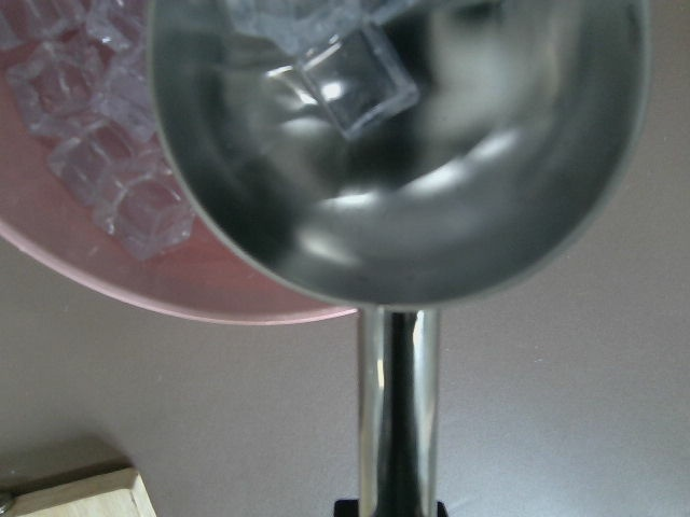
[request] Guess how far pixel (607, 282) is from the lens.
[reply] Roughly 11.2 inches.
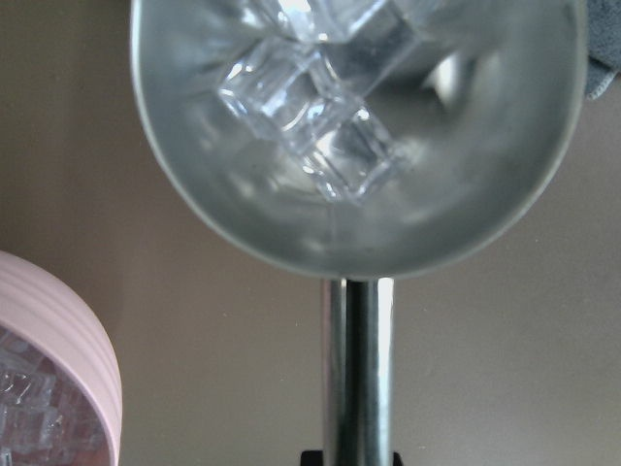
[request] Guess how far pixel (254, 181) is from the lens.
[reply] Roughly 3.9 inches.
